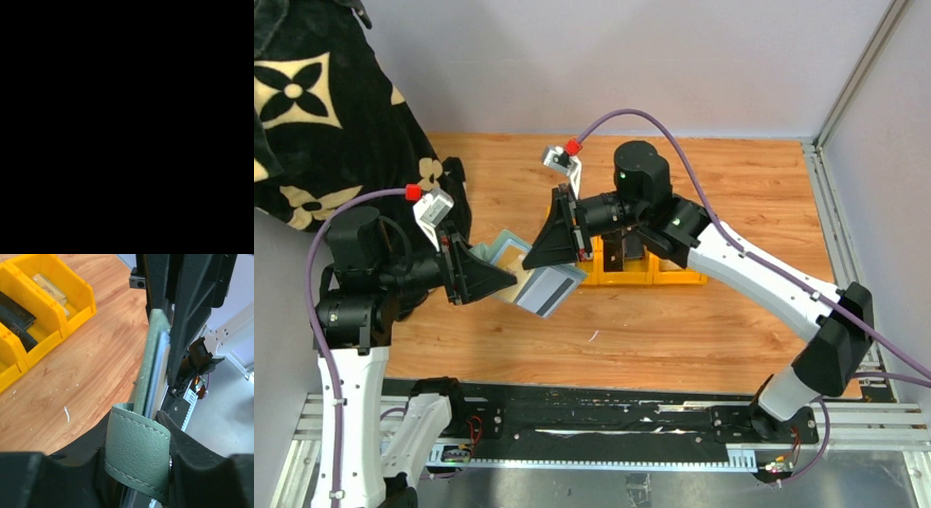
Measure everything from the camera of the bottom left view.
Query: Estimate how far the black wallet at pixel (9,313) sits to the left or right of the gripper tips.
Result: About 10.6 inches to the left, I think.
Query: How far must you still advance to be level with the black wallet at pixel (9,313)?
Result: The black wallet at pixel (9,313): 12.4 inches.
